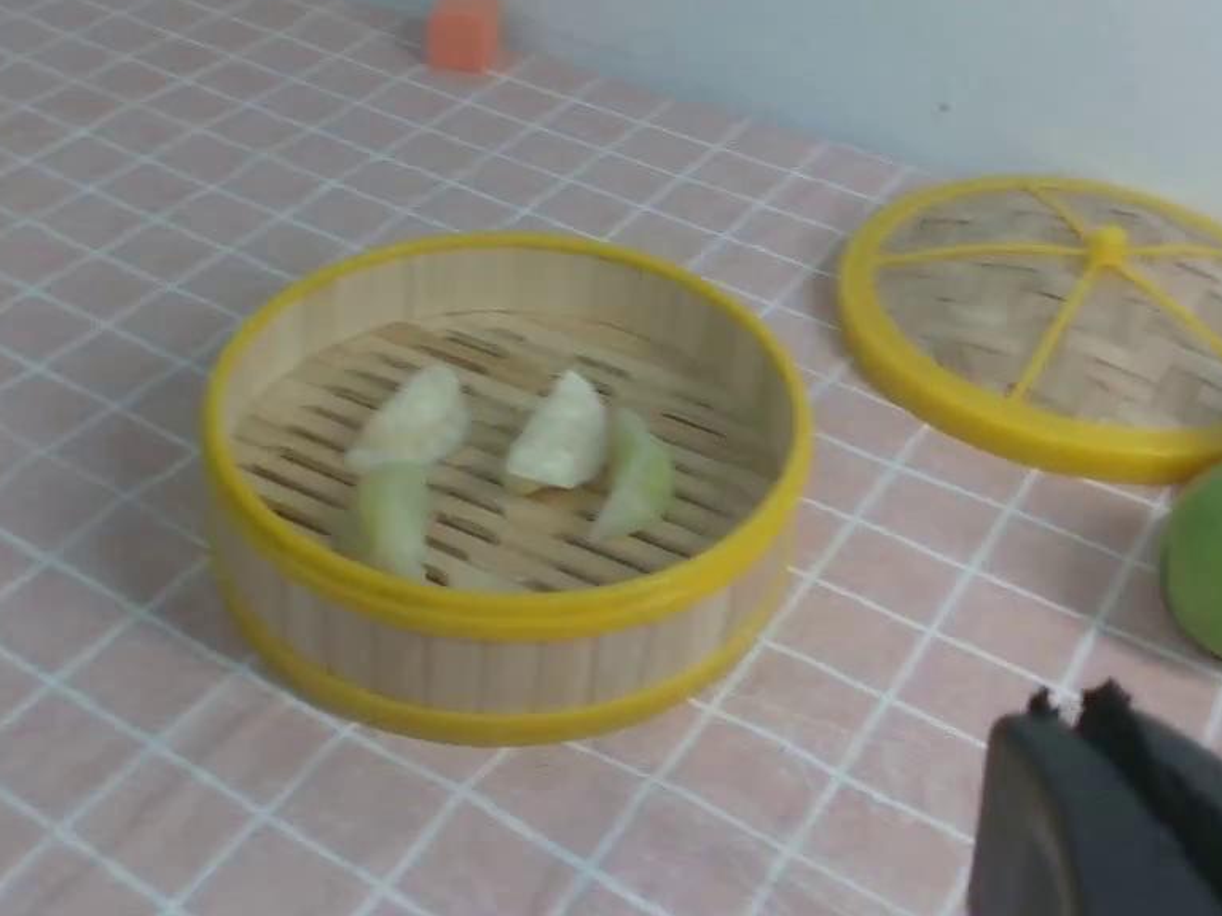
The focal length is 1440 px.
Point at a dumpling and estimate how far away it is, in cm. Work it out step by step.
Pixel: (418, 427)
Opposite edges: (383, 403), (440, 459)
Apparent size = √((440 - 383)² + (459 - 403)²) = 80 px
Physical size ≈ 2.9 cm
Depth = focal length × physical size / apparent size = 1440 × 2.9 / 80 = 52.2 cm
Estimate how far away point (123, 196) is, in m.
0.76
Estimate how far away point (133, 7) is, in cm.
94.2
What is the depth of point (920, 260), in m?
0.68
